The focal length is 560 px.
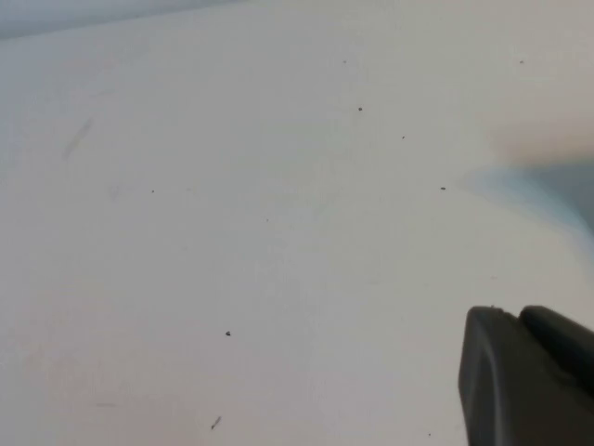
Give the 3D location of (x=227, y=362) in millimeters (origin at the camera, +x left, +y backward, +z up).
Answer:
(30, -257, -61)

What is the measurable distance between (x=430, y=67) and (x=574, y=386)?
0.357 m

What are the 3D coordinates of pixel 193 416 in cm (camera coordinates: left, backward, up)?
(4.3, -24.1, -8.0)

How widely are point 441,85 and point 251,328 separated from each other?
0.223 m

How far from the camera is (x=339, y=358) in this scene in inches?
9.72

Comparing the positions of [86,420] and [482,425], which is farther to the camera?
[86,420]

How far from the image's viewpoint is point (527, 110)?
0.345 m

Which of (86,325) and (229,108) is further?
(229,108)

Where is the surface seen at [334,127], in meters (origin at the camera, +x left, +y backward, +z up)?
(-0.027, -0.374, 0.069)

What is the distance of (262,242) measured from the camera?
1.012 ft

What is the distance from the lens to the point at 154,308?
0.288m

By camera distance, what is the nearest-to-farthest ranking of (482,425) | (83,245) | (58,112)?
(482,425) → (83,245) → (58,112)

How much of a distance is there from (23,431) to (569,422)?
0.810ft

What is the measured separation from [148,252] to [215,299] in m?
0.061

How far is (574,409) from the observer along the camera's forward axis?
0.245 feet

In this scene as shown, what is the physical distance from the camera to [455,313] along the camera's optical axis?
0.253 meters

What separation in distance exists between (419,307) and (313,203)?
0.096m

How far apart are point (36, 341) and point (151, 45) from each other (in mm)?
327

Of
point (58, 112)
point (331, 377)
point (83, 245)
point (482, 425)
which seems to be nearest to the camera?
point (482, 425)

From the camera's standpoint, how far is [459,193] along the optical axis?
305 millimetres

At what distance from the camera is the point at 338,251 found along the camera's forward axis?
292mm

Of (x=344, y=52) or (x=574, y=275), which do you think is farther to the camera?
(x=344, y=52)

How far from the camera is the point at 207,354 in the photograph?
10.31 inches
